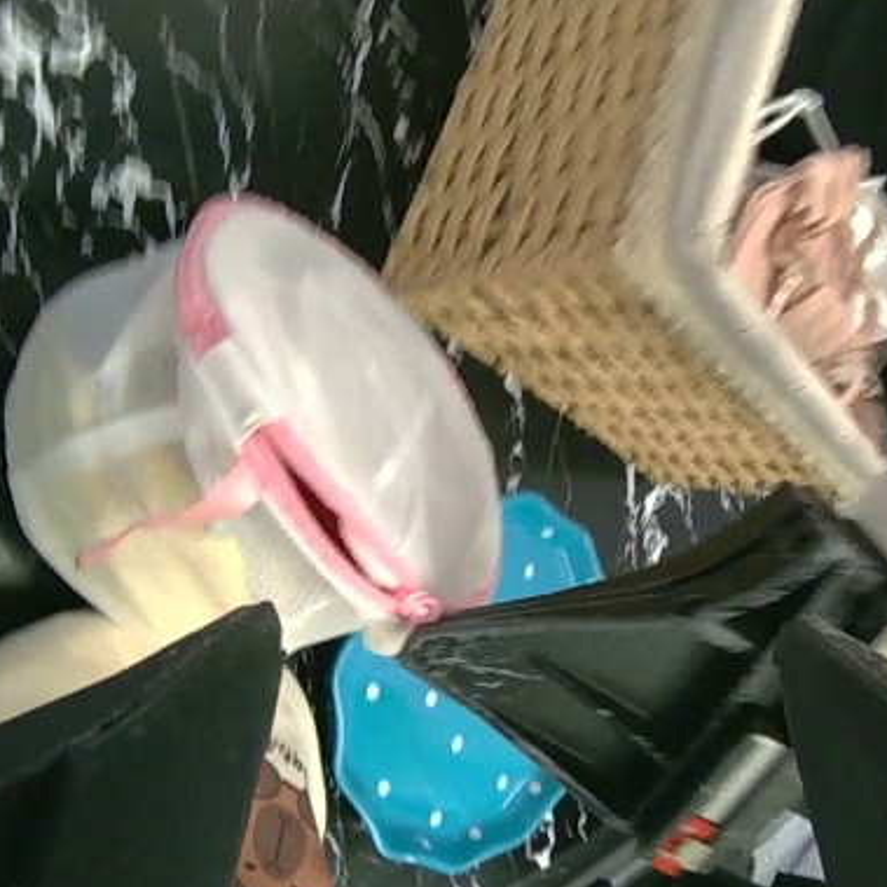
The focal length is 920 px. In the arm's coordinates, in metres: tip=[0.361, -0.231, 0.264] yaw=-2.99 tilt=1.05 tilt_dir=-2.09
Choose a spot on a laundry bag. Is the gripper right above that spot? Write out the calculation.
Laundry bag: at (237, 424)
Where the gripper would land: (105, 523)
Error right in the picture ≈ 0.011 m
Error up in the picture ≈ 0.030 m
Picture right, in the arm's axes = (cos(yaw), sin(yaw)) = (cos(-2.99), sin(-2.99)) = (-0.989, -0.151)
Picture up, in the arm's axes = (-sin(yaw), cos(yaw)) = (0.151, -0.989)
Move = error right · picture right + error up · picture up = 0.011 · (-0.989, -0.151) + 0.030 · (0.151, -0.989) = (-0.006, -0.031) m
New position = tip + move = (0.361, -0.231) + (-0.006, -0.031) = (0.355, -0.262) m
Length of the move = √((-0.006)² + (-0.031)²) = 0.032 m
Lined up (within 0.02 m)? 0.032 ≥ 0.02, so no
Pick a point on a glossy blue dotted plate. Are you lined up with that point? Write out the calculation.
Glossy blue dotted plate: at (443, 792)
Where the gripper would land: (105, 523)
Error right in the picture ≈ 0.197 m
Error up in the picture ≈ -0.168 m
Picture right, in the arm's axes = (cos(yaw), sin(yaw)) = (cos(-2.99), sin(-2.99)) = (-0.989, -0.151)
Picture up, in the arm's axes = (-sin(yaw), cos(yaw)) = (0.151, -0.989)
Move = error right · picture right + error up · picture up = 0.197 · (-0.989, -0.151) + (-0.168) · (0.151, -0.989) = (-0.220, 0.136) m
New position = tip + move = (0.361, -0.231) + (-0.220, 0.136) = (0.141, -0.095) m
Length of the move = √((-0.220)² + 0.136²) = 0.259 m
Lined up (within 0.02 m)? 0.259 ≥ 0.02, so no
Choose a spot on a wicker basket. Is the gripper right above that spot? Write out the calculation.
Wicker basket: at (569, 221)
Where the gripper would land: (105, 523)
Error right in the picture ≈ 0.173 m
Error up in the picture ≈ 0.107 m
Picture right, in the arm's axes = (cos(yaw), sin(yaw)) = (cos(-2.99), sin(-2.99)) = (-0.989, -0.151)
Picture up, in the arm's axes = (-sin(yaw), cos(yaw)) = (0.151, -0.989)
Move = error right · picture right + error up · picture up = 0.173 · (-0.989, -0.151) + 0.107 · (0.151, -0.989) = (-0.155, -0.132) m
New position = tip + move = (0.361, -0.231) + (-0.155, -0.132) = (0.206, -0.363) m
Length of the move = √((-0.155)² + (-0.132)²) = 0.204 m
Lined up (within 0.02 m)? 0.204 ≥ 0.02, so no
